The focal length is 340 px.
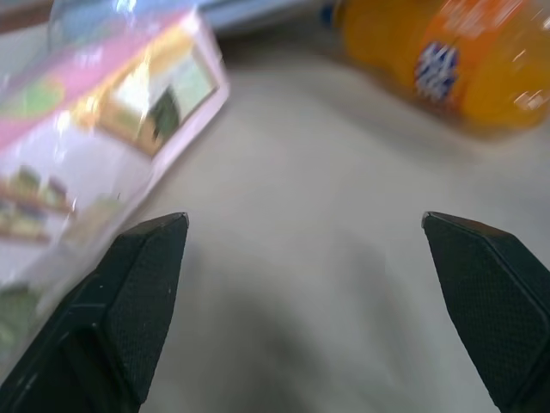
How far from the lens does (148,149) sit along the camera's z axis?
0.471ft

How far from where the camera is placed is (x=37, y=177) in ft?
0.354

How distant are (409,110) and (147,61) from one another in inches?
5.44

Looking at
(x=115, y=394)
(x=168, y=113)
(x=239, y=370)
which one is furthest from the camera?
(x=168, y=113)

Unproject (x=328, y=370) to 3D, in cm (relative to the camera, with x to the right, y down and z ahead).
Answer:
(1.7, 5.2, 10.7)

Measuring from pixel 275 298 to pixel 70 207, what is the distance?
79 mm

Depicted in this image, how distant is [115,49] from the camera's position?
13.7cm

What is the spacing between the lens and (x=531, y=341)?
5.9cm

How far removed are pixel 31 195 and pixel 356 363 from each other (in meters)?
0.116

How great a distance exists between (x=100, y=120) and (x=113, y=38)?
0.044 m

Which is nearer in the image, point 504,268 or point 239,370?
point 504,268

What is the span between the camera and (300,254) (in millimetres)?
135

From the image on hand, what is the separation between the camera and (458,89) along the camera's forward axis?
180 mm

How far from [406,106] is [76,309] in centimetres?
18.9

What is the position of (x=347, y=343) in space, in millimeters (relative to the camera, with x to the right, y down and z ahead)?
(24, 45, 112)

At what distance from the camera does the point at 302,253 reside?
0.135 m

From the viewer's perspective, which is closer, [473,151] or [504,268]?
[504,268]

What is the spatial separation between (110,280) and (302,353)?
7.1 cm

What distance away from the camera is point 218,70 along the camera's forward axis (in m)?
0.175

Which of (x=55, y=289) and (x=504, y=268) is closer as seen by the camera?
(x=504, y=268)

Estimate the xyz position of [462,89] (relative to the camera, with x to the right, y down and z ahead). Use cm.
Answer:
(10.0, -6.2, 17.8)

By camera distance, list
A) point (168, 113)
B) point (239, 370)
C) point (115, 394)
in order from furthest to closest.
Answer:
1. point (168, 113)
2. point (239, 370)
3. point (115, 394)

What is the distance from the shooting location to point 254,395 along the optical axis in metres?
0.102
